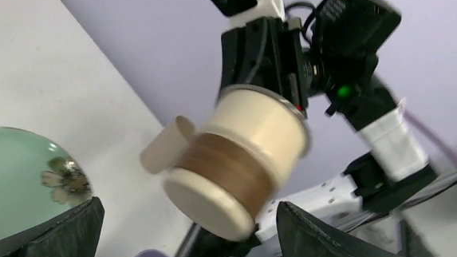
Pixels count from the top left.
Query: How far ahead, along the approach direction, is the plate seen at (3, 179) from the gripper fingers?
a: 0.174 meters
b: 1.544 meters
c: 0.360 meters
d: 0.745 meters
Result: a: 0.174 meters
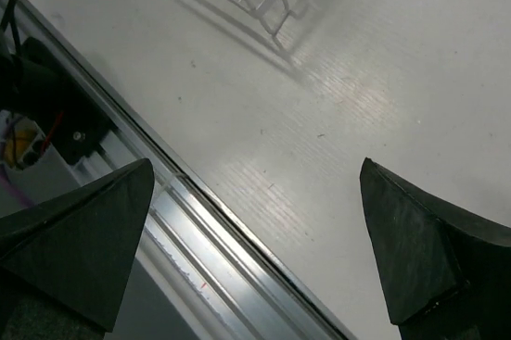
Query: How far ahead, along the approach direction, is the aluminium rail seen at (214, 230) from the gripper fingers?
a: 0.065 meters
b: 0.129 meters
Result: a: 0.065 meters
